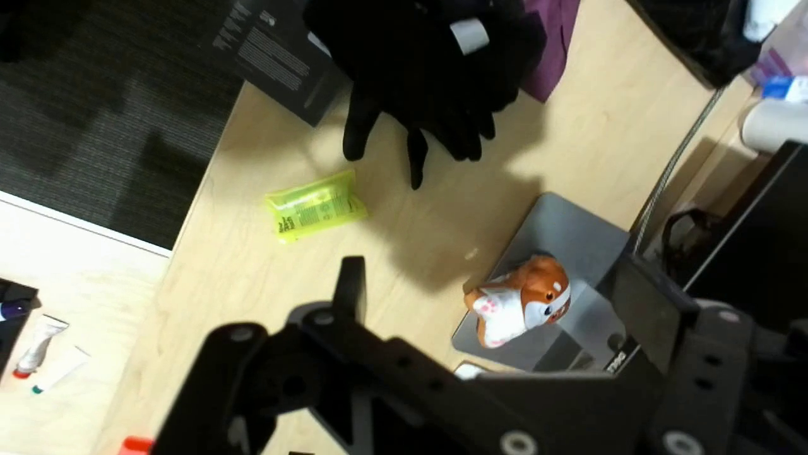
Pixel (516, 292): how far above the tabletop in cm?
6.4 cm.
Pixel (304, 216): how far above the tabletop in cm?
1.7 cm.
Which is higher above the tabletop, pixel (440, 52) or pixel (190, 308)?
Pixel (440, 52).
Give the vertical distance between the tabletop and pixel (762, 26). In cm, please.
6.4 cm.
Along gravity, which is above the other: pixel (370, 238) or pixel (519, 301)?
Pixel (519, 301).
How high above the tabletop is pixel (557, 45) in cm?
2.3 cm.
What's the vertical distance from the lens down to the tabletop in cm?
47.5 cm.
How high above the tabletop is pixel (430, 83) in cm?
4.3 cm.
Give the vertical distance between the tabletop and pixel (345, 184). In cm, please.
1.5 cm.
